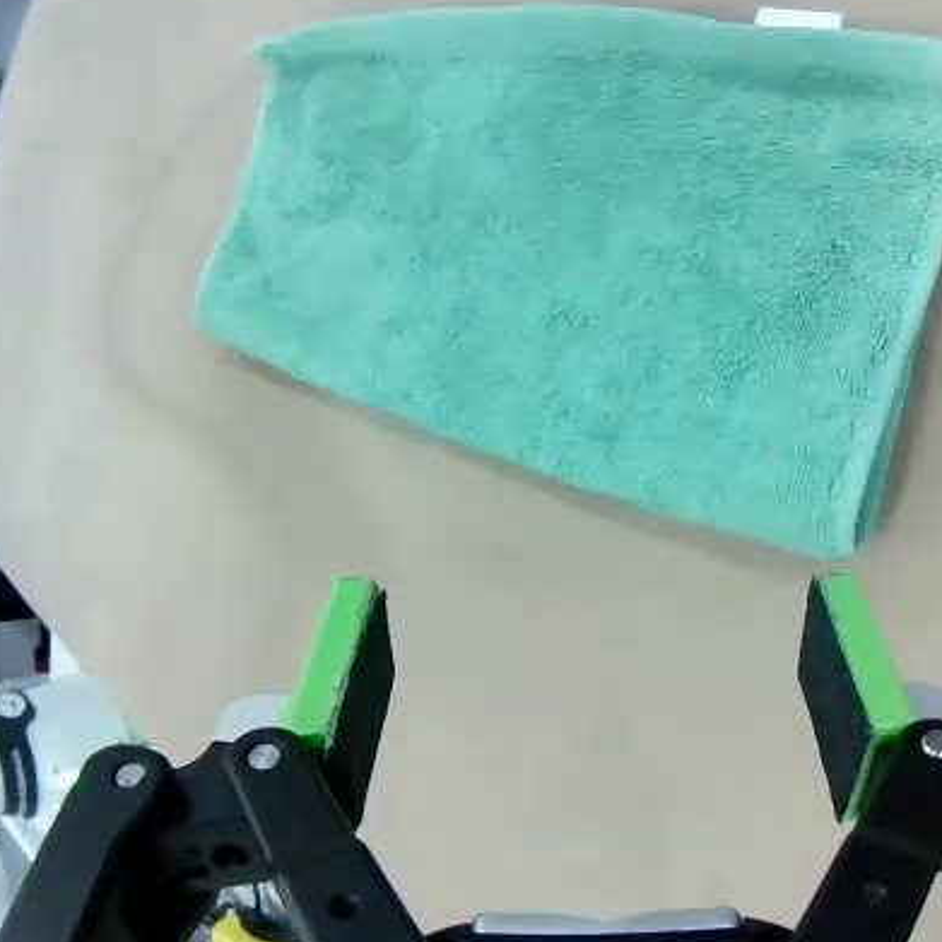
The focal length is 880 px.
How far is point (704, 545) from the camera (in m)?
0.30
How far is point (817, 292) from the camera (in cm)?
27.1
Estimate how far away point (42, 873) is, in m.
0.07
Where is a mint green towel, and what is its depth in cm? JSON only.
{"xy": [622, 246], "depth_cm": 31.1}
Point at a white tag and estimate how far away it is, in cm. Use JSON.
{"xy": [772, 18], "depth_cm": 29.1}
